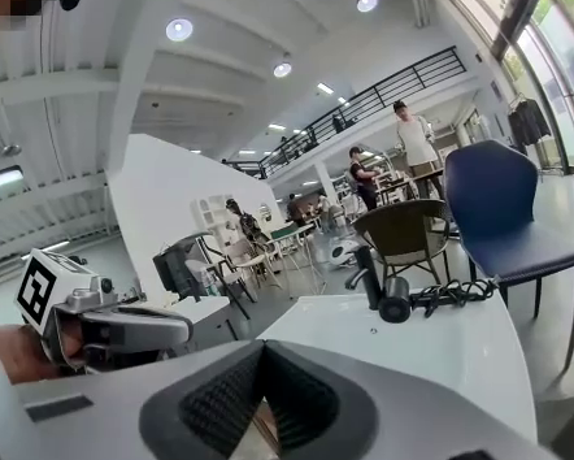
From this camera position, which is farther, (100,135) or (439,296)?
(100,135)

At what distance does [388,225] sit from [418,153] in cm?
204.4

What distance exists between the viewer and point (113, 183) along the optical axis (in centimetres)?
214.9

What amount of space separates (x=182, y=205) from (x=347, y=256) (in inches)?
117.93

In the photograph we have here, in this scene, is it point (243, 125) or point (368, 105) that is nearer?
point (368, 105)

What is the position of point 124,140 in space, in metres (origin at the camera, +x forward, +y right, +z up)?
(1.710, -1.828, 1.063)

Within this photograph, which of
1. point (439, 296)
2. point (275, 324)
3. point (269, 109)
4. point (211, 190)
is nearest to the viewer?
point (439, 296)

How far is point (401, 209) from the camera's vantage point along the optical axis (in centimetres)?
84.1

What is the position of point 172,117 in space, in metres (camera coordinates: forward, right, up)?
(5.520, -3.791, 3.894)

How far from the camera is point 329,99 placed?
630.8 cm

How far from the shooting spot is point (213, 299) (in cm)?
118.6

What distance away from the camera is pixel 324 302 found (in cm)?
63.4

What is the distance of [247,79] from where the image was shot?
5.464 meters

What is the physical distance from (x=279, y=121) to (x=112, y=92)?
22.203ft

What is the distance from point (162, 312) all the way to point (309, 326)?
460mm

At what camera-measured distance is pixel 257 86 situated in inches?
231.50

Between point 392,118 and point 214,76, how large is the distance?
17.287 feet

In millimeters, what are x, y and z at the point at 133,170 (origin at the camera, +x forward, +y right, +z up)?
(2580, -2469, 1012)

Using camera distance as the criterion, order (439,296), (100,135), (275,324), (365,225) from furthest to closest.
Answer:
(100,135) > (365,225) > (275,324) > (439,296)

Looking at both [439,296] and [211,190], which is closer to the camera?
[439,296]

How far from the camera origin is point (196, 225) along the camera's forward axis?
3.476 metres

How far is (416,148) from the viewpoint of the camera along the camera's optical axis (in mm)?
2247

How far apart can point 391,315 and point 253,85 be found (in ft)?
24.604
